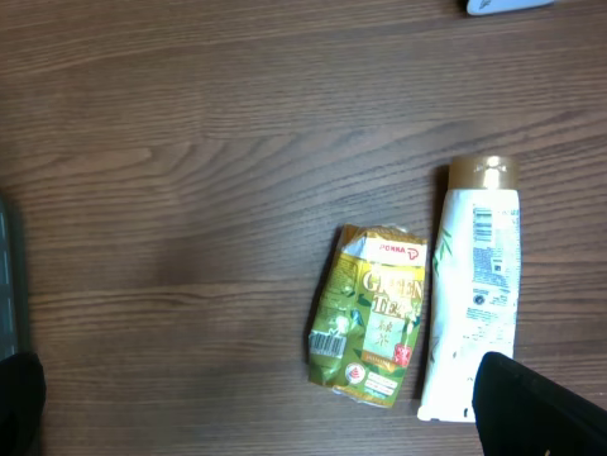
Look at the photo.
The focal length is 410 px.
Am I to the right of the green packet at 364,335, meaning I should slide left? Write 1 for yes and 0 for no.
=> 0
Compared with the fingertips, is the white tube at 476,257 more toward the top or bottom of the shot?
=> top
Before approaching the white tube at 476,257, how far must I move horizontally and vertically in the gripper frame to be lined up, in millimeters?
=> right 167; down 81
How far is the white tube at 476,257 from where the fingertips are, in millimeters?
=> 269
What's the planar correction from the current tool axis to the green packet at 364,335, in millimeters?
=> right 85; down 136
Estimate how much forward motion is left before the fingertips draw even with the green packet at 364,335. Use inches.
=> 6.8
